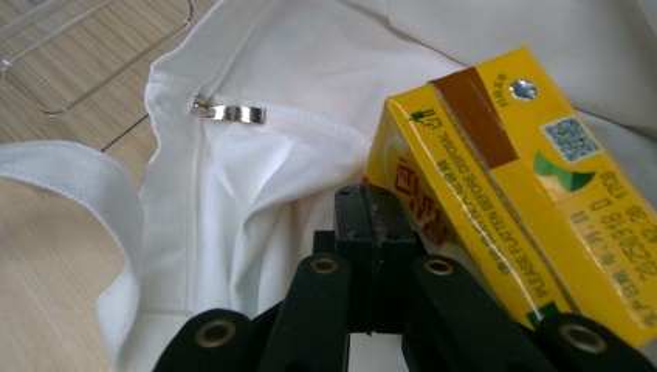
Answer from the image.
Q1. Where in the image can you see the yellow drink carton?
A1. x=504, y=179

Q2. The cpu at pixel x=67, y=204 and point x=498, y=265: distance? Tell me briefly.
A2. I can't tell, because I don't see any cpu.

